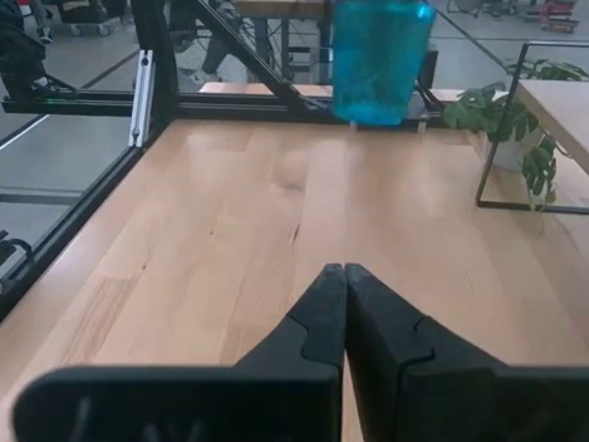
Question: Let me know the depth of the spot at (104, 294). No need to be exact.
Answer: 0.36 meters

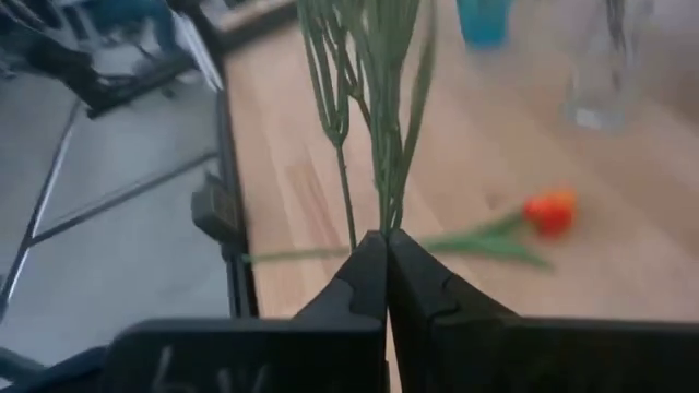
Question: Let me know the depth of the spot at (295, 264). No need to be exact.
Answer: 0.35 meters

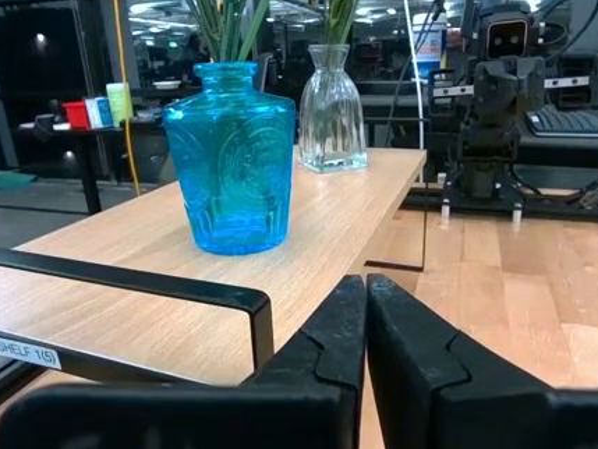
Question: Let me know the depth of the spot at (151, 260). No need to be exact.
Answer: 0.25 meters

